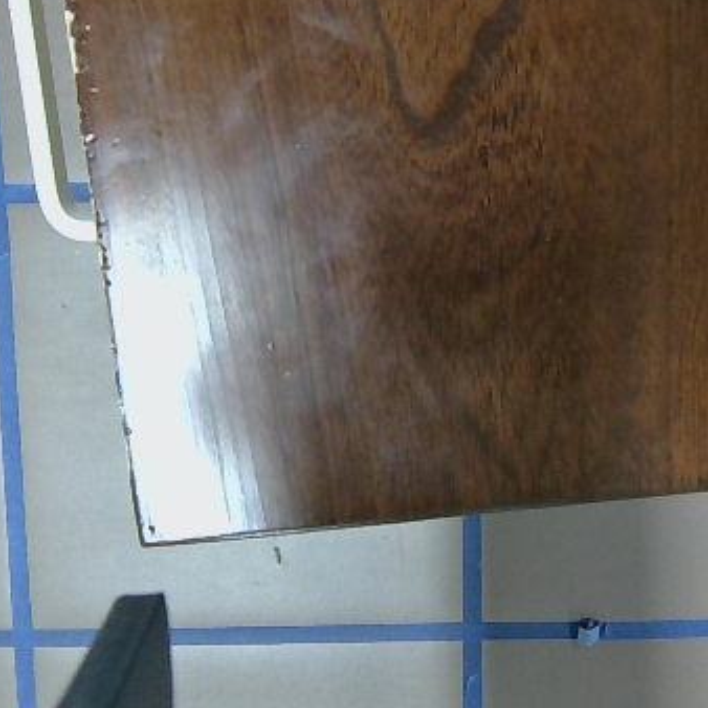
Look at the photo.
**Would the gripper have to move left or right to meet the white bent handle?
[A] right [B] left**
[B] left

**3 inches forward along the gripper axis — would that still leave it short of the white bent handle?
[A] Yes [B] No**
[A] Yes

